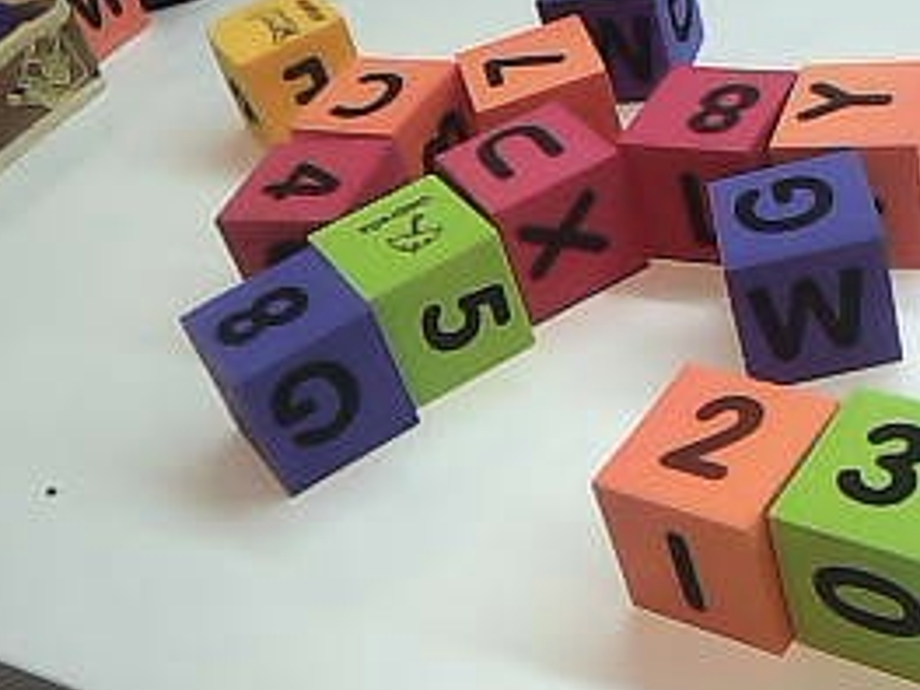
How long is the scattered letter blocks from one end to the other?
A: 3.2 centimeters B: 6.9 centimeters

B: 6.9 centimeters

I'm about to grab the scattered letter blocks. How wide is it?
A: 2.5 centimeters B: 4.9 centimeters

B: 4.9 centimeters

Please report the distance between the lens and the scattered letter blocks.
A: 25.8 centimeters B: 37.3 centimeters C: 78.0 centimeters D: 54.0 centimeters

D: 54.0 centimeters

